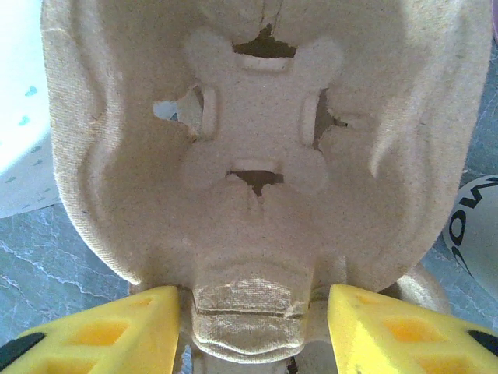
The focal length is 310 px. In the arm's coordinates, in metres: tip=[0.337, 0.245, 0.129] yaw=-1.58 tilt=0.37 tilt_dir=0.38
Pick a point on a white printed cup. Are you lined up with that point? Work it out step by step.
White printed cup: pixel (475, 226)
Spot straight below the gripper: (253, 299)
Error right in the picture: about 0.101 m
Error up in the picture: about 0.008 m
Picture right, in the arm's axes = (cos(yaw), sin(yaw)) = (cos(-1.58), sin(-1.58)) = (-0.009, -1.000)
Picture up, in the arm's axes = (-sin(yaw), cos(yaw)) = (1.000, -0.009)
Move = error right * picture right + error up * picture up = 0.101 * (-0.009, -1.000) + 0.008 * (1.000, -0.009) = (0.007, -0.101) m
Target = tip + move = (0.337, 0.245) + (0.007, -0.101) = (0.344, 0.144) m
Length of the move = sqrt(0.007^2 + (-0.101)^2) = 0.101 m
Lined up (within 0.02 m)? 0.101 >= 0.02, so no
